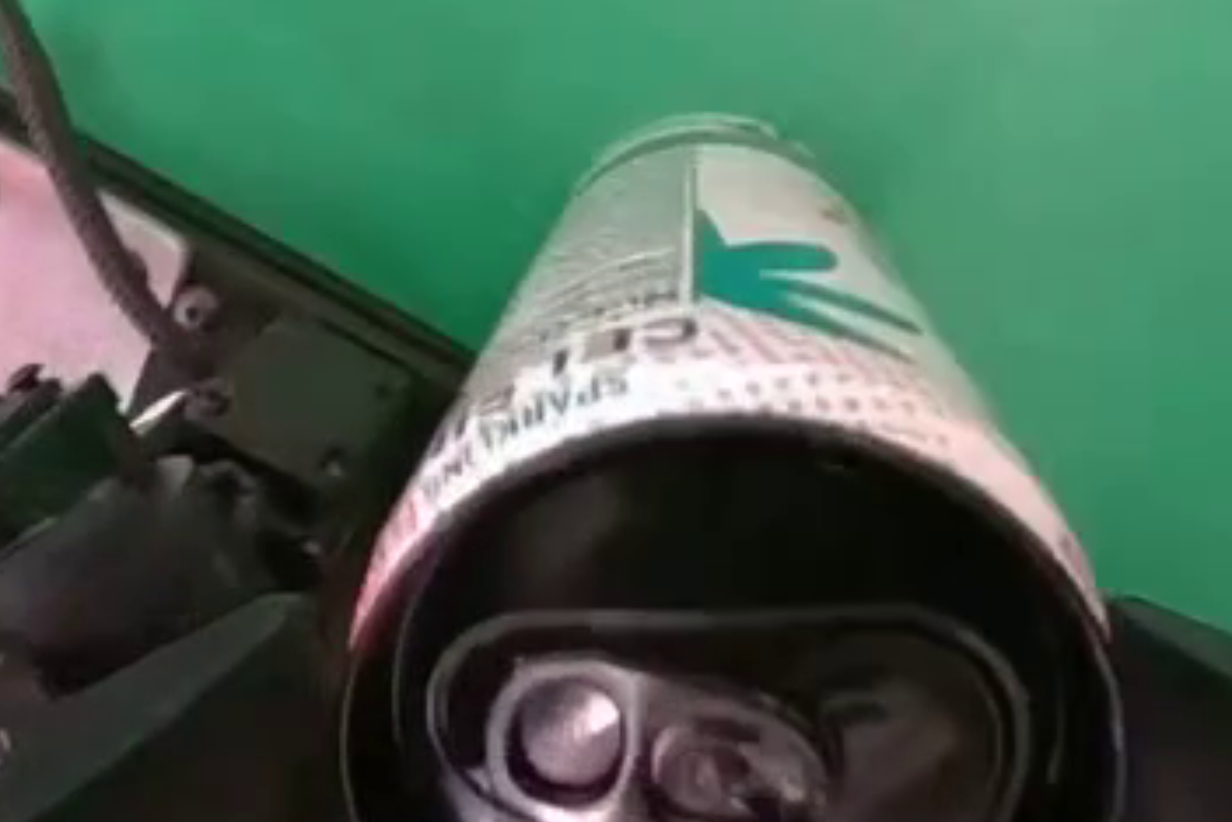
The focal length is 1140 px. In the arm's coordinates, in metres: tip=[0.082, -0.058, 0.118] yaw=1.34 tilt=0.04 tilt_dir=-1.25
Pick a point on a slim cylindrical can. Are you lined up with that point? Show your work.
Slim cylindrical can: at (719, 610)
Going straight down, the gripper lands at: (705, 642)
Gap right in the image ≈ -0.001 m
Gap up in the image ≈ 0.018 m
Image right, in the arm's axes = (cos(yaw), sin(yaw)) = (cos(1.34), sin(1.34)) = (0.229, 0.973)
Image up, in the arm's axes = (-sin(yaw), cos(yaw)) = (-0.973, 0.229)
Move = gap right × image right + gap up × image up = -0.001 × (0.229, 0.973) + 0.018 × (-0.973, 0.229) = (-0.018, 0.003) m
Goal = tip + move = (0.082, -0.058) + (-0.018, 0.003) = (0.064, -0.055) m
Length of the move = √((-0.018)² + 0.003²) = 0.018 m
Lined up (within 0.02 m)? 0.018 < 0.02, so yes
